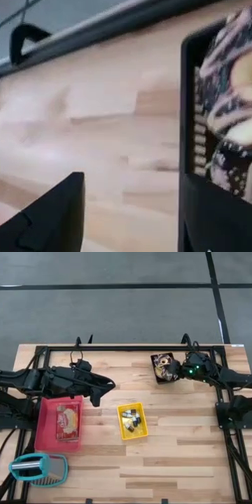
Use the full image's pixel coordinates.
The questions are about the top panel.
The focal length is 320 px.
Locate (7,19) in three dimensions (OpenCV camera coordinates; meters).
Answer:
(-1.299, -1.165, 3.454)

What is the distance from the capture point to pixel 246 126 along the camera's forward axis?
13.9 cm

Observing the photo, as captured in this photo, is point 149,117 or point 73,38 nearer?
point 149,117

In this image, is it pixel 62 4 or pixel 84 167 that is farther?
pixel 62 4

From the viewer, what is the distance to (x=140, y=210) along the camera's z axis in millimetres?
285

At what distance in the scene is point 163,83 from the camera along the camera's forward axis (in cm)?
30.7

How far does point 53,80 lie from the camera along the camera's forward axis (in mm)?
465

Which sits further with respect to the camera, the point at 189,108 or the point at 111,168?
the point at 111,168

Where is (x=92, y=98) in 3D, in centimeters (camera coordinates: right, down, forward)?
(-4.0, -3.2, 38.4)

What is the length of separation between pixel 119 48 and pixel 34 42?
0.254m

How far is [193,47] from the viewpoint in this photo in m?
0.216

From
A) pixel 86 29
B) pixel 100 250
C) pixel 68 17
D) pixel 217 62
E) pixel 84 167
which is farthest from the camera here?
pixel 68 17

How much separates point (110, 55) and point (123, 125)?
3.84 inches

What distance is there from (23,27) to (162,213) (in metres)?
0.423

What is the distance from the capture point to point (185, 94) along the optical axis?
208 millimetres

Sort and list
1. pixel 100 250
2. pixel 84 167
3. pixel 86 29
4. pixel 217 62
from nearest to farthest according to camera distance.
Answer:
pixel 217 62, pixel 100 250, pixel 84 167, pixel 86 29

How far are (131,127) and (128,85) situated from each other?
49 mm

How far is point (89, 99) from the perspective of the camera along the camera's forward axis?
387 mm

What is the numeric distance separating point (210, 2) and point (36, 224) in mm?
272

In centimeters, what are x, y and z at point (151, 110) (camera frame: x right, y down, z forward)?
(2.3, -1.4, 30.9)

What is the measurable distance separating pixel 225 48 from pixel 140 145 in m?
0.144

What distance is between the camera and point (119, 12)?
364 millimetres

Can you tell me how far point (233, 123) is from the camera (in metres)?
0.172
